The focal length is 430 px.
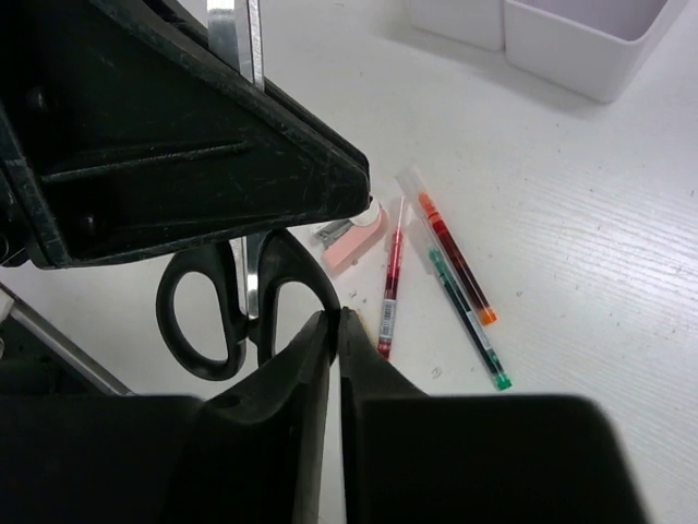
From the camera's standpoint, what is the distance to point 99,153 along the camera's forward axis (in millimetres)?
109

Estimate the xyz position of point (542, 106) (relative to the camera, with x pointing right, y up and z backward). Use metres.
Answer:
(0.147, 0.122, -0.329)

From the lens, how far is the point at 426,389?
0.323 metres

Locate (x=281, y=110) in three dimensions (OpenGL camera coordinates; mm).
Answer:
(-18, 40, -113)

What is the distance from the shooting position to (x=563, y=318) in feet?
0.982

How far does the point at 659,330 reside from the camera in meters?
0.279

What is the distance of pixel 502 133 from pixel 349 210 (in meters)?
0.257

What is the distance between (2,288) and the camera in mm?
503

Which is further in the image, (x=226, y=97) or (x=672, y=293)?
(x=672, y=293)

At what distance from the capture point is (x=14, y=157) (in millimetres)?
96

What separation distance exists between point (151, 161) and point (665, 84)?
34.9cm

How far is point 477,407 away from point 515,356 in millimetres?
298

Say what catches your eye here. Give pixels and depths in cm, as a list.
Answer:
- tray [578, 38]: 26.9 cm
- scissors [207, 306]: 40.3 cm

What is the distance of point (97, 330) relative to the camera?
0.445 meters

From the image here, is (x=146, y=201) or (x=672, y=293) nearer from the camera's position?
(x=146, y=201)

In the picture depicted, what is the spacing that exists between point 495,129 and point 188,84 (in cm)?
28.7

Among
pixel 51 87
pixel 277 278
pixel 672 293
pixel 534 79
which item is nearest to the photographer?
pixel 51 87

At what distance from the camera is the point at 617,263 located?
0.963 feet
